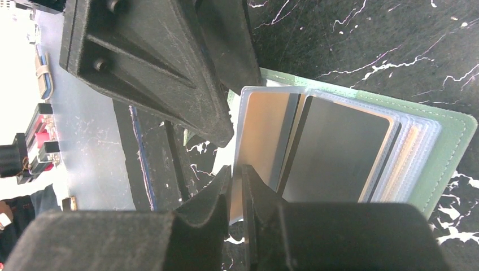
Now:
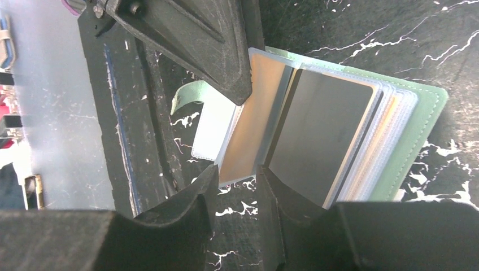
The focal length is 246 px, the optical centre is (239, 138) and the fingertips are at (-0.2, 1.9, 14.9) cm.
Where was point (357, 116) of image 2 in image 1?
[372, 148]
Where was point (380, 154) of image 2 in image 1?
[401, 189]
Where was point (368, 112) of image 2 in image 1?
[385, 145]
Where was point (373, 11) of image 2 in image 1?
[383, 31]
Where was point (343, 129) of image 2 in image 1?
[359, 162]
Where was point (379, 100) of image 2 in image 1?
[397, 132]
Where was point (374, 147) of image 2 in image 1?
[393, 180]
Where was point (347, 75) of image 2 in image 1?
[360, 104]
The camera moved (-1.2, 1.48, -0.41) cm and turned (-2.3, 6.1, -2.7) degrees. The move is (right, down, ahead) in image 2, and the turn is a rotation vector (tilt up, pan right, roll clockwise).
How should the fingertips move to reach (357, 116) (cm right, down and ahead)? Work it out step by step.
In image 1: (372, 148)
Lens distortion: small
With the camera's turn undone = (372, 148) rotated by (2.3, -6.1, 2.7) degrees = (339, 143)
Shift in y = 143 - 116 = 27 px
Pixels from centre = 143 - 138 = 5 px
Depth = (focal length · move down - pixels from centre · move ahead) / shift = (246 · 1.48 - 5 · (-0.41)) / 27 = (364.08 - (-2.05)) / 27 = 366.13 / 27 = 13.6 cm
Right of the camera = (x - centre x) · depth / focal length = (357 - 239) · 13.6 / 246 = 6.5 cm
Down from the camera = (y - centre y) · depth / focal length = (116 - 138) · 13.6 / 246 = -1.2 cm
From the fingertips = (right, down, depth) - fingertips = (6.5, -1.2, 13.6) - (-0.2, 1.9, 14.9) = (6.7, -3.1, -1.3) cm
Between the fingers? no
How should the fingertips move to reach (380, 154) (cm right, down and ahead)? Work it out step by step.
In image 1: (401, 189)
Lens distortion: small
With the camera's turn undone = (401, 189) rotated by (2.3, -6.1, 2.7) degrees = (363, 183)
Shift in y = 183 - 154 = 29 px
Pixels from centre = 183 - 138 = 45 px
Depth = (focal length · move down - pixels from centre · move ahead) / shift = (246 · 1.48 - 45 · (-0.41)) / 29 = (364.08 - (-18.45)) / 29 = 382.53 / 29 = 13.2 cm
Right of the camera = (x - centre x) · depth / focal length = (380 - 239) · 13.2 / 246 = 7.6 cm
Down from the camera = (y - centre y) · depth / focal length = (154 - 138) · 13.2 / 246 = 0.9 cm
From the fingertips = (right, down, depth) - fingertips = (7.6, 0.9, 13.2) - (-0.2, 1.9, 14.9) = (7.8, -1.0, -1.7) cm
Between the fingers? no
